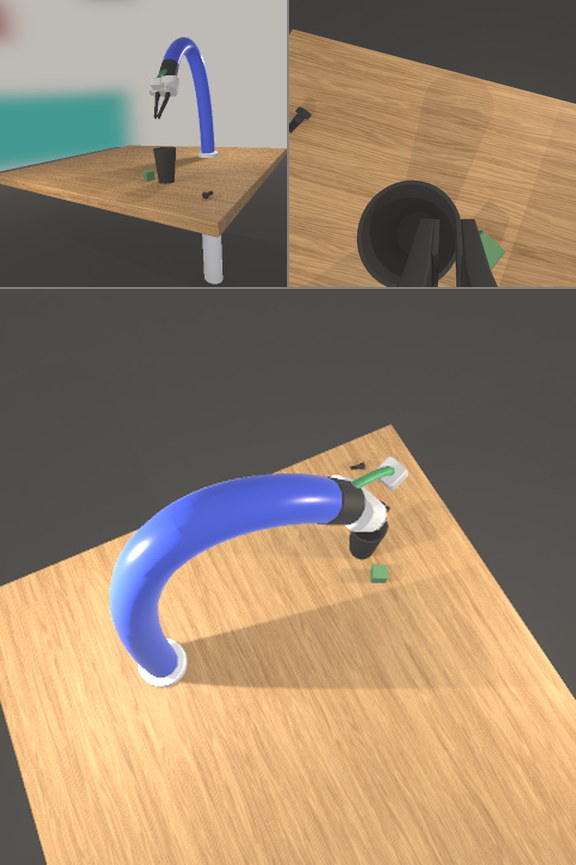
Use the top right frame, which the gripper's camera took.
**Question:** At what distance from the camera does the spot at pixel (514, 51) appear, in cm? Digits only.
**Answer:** 112.0

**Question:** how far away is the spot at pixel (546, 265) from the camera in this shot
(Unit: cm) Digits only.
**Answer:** 26.7

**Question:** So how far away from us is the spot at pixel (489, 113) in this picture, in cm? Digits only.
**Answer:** 32.6

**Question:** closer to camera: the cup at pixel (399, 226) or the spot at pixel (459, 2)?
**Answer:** cup at pixel (399, 226)

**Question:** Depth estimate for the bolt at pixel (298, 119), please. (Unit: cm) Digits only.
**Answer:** 30.8

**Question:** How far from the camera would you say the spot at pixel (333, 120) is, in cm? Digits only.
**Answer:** 32.1

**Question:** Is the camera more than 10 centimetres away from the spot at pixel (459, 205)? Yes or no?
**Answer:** Yes.

